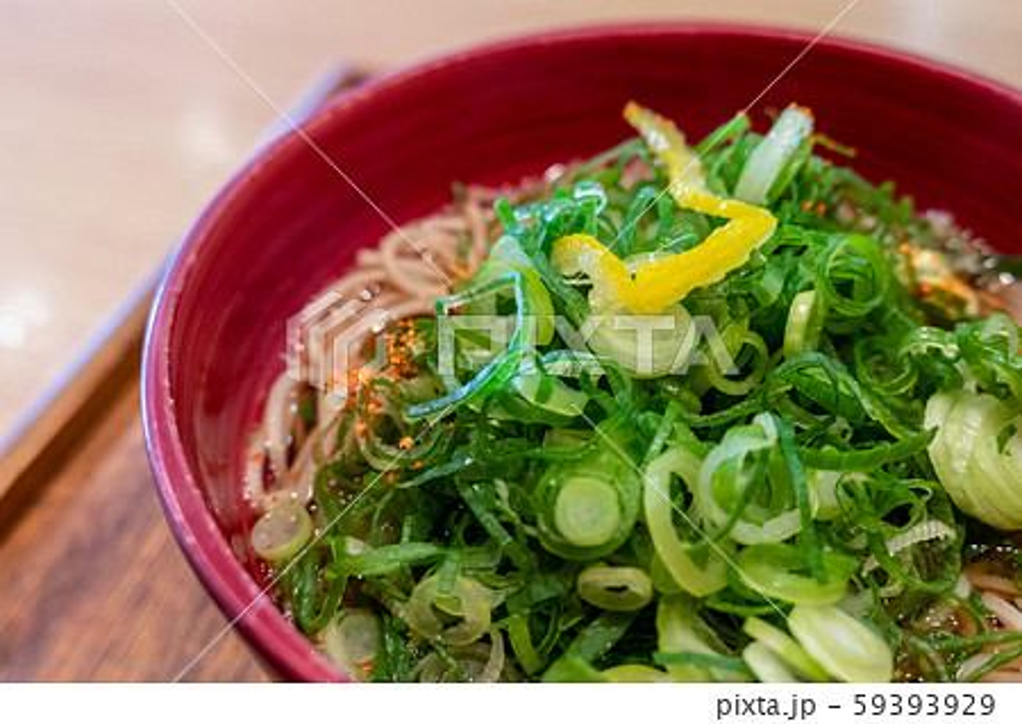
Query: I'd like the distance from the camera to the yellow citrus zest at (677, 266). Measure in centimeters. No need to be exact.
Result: The depth is 19 centimetres.
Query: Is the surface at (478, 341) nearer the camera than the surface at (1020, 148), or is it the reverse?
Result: The surface at (478, 341) is in front.
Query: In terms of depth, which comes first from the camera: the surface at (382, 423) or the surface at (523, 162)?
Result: The closer one is the surface at (382, 423).
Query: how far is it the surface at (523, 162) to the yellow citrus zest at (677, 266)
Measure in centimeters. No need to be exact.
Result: That's roughly 8 centimetres.
